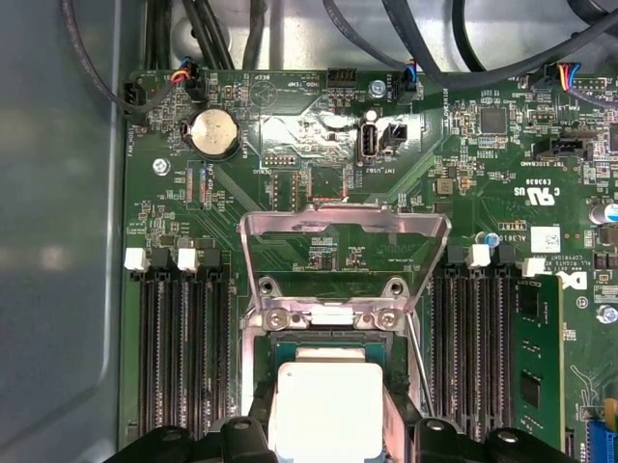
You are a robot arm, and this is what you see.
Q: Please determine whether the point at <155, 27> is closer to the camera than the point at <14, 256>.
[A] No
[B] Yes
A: [A]
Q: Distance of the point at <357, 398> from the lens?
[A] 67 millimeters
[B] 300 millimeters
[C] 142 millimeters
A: [C]
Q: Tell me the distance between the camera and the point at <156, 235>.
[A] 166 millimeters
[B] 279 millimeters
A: [A]
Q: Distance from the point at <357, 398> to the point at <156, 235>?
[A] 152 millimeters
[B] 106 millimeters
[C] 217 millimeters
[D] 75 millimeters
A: [B]
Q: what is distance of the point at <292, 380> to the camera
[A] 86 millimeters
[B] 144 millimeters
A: [B]
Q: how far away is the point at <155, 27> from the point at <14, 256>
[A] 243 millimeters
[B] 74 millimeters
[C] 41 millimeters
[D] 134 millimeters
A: [D]
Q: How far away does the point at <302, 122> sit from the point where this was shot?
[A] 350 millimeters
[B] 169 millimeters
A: [B]
